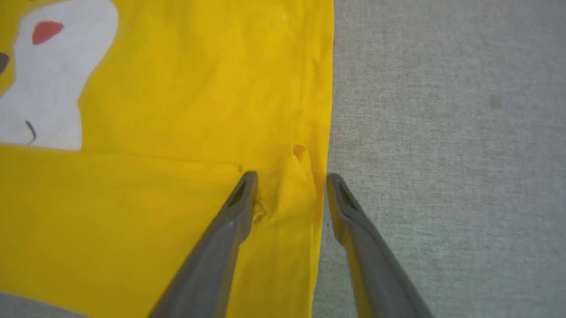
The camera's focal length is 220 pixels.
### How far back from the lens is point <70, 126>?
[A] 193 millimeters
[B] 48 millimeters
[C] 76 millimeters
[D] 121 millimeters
[D]

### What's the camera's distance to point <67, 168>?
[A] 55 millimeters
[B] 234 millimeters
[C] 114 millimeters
[C]

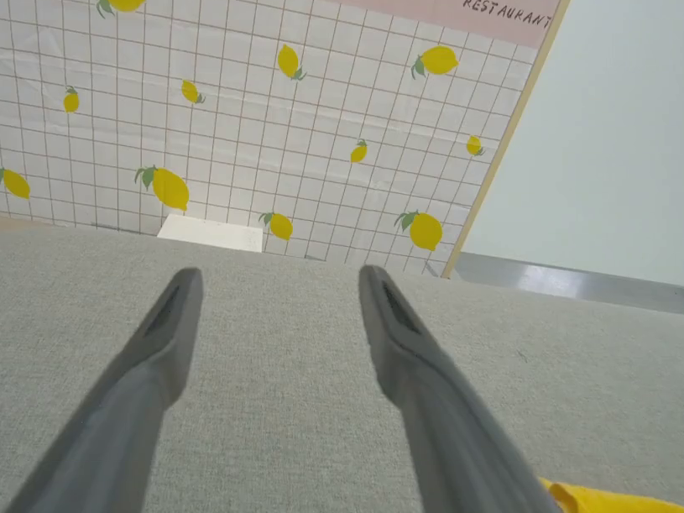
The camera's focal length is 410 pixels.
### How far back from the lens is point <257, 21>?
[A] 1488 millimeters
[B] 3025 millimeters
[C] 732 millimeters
[C]

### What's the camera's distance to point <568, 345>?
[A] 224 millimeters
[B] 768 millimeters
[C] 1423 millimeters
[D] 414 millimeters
[D]

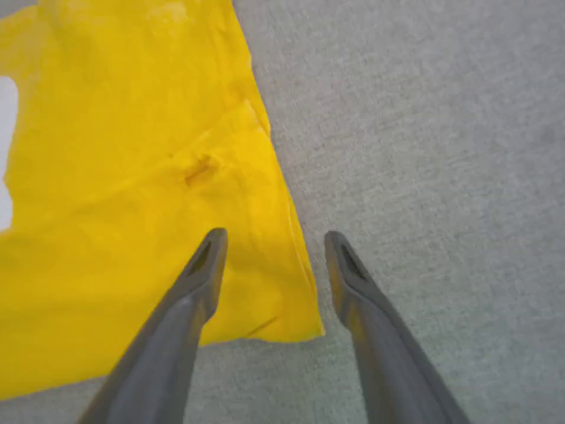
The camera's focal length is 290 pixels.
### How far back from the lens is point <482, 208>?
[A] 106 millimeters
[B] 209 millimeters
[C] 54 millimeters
[A]

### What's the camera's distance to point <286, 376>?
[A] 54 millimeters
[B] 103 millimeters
[B]

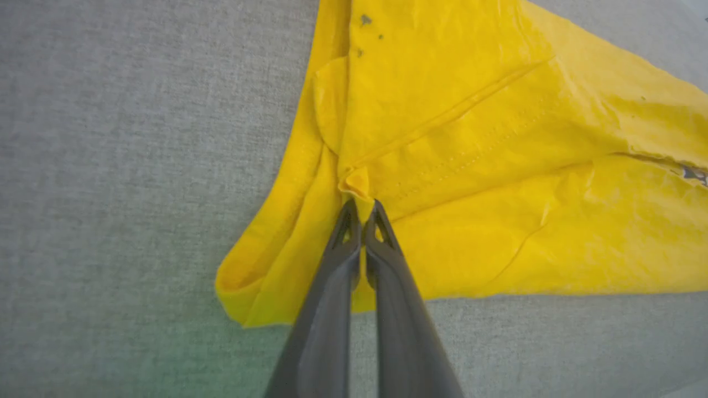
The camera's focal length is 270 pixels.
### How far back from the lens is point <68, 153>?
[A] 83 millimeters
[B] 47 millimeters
[A]

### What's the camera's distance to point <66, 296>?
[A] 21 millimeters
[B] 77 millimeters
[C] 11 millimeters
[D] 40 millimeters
[B]

